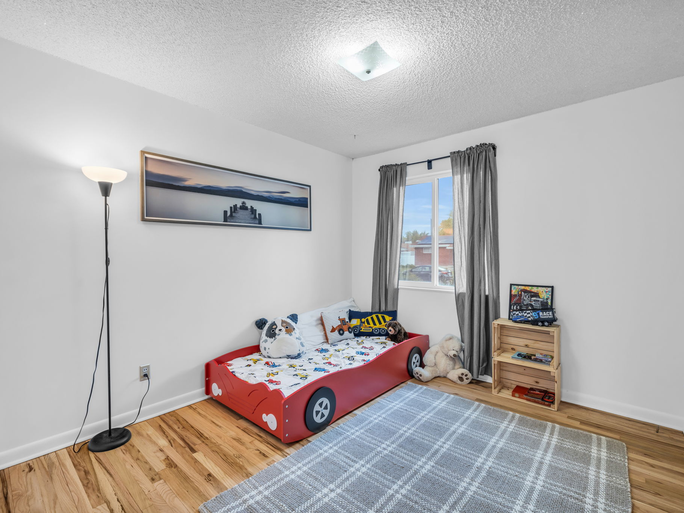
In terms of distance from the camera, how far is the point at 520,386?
303 cm

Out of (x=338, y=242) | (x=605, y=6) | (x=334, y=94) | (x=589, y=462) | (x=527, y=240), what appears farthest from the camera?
(x=338, y=242)

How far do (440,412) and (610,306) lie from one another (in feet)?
5.10

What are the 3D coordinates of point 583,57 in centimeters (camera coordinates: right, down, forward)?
(149, -123, 214)

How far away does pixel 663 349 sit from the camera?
2490 millimetres

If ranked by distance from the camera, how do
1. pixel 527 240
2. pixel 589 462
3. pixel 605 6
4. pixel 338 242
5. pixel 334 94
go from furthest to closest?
pixel 338 242 > pixel 527 240 > pixel 334 94 > pixel 589 462 > pixel 605 6

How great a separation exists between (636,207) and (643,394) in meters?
1.38

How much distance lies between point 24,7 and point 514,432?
375cm

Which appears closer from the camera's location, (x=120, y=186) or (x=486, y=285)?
(x=120, y=186)

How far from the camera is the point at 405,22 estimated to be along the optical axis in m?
1.75

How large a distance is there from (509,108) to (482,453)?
8.62ft

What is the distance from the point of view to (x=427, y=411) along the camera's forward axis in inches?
104

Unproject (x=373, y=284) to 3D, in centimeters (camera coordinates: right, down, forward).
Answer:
(37, 34, 404)

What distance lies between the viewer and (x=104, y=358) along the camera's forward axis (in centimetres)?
221

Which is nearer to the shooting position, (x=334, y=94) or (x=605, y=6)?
(x=605, y=6)

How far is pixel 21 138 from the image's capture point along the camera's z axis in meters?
1.90

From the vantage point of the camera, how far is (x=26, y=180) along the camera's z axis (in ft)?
6.25

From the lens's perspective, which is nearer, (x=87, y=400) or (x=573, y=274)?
(x=87, y=400)

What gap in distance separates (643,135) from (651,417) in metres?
2.05

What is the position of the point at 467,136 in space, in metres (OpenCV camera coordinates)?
(1.24, -1.19, 3.38)

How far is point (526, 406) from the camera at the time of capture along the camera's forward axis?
2759 mm

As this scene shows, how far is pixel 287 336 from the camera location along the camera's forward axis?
9.77ft

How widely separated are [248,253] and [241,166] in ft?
2.63
